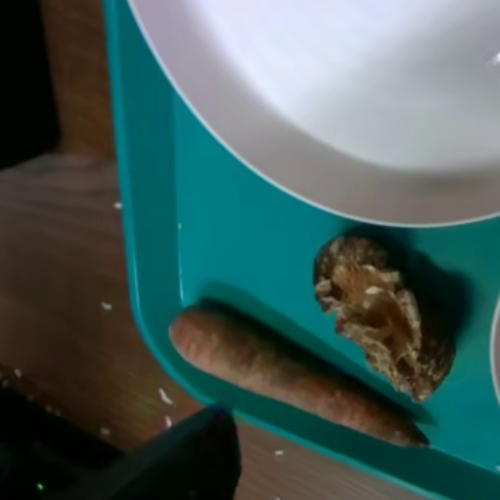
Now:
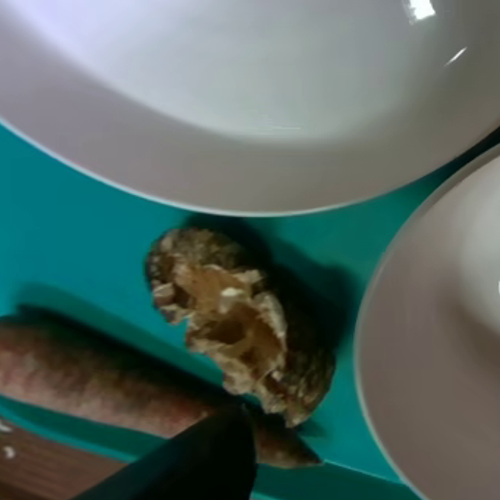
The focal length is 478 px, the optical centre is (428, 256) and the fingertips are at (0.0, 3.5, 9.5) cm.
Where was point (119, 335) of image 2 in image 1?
[275, 325]
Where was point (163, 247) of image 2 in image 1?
[331, 250]
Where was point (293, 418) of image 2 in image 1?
[420, 394]
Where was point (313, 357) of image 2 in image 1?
[441, 342]
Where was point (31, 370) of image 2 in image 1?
[215, 345]
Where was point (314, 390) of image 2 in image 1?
[440, 370]
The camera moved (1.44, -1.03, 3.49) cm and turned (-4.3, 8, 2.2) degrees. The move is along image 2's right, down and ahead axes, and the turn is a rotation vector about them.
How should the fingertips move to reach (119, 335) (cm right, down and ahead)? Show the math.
Match in image 1: (275, 325)
Lens distortion: small
Without the rotation = (275, 325) rotated by (4.3, -8, -2.2) degrees = (201, 299)
Parallax in x = 201 - 119 = 82 px
Pixels from centre = 201 - 428 = -227 px
Depth = (focal length · move right - pixels from centre · move ahead) / parallax = (478 · 1.44 - (-227) · 3.49) / 82 = (688.32 - (-792.23)) / 82 = 1480.55 / 82 = 18.1 cm
Right of the camera ≈ -11.9 cm
Down from the camera ≈ 3.0 cm
From the fingertips = (right, down, depth) - fingertips = (-11.9, 3.0, 18.1) - (0.0, 3.5, 9.5) = (-11.9, -0.5, 8.6) cm
Would the fingertips close on that exact spot? no
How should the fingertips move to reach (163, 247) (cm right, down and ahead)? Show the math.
Match in image 1: (331, 250)
Lens distortion: small
Without the rotation = (331, 250) rotated by (4.3, -8, -2.2) degrees = (258, 218)
Parallax in x = 258 - 163 = 95 px
Pixels from centre = 258 - 428 = -170 px
Depth = (focal length · move right - pixels from centre · move ahead) / parallax = (478 · 1.44 - (-170) · 3.49) / 95 = (688.32 - (-593.3)) / 95 = 1281.62 / 95 = 13.5 cm
Right of the camera = (x - centre x) · depth / focal length = (163 - 428) · 13.5 / 478 = -7.5 cm
Down from the camera = (y - centre y) · depth / focal length = (247 - 256) · 13.5 / 478 = -0.3 cm
From the fingertips = (right, down, depth) - fingertips = (-7.5, -0.3, 13.5) - (0.0, 3.5, 9.5) = (-7.5, -3.8, 4.0) cm
Would the fingertips close on that exact spot? no
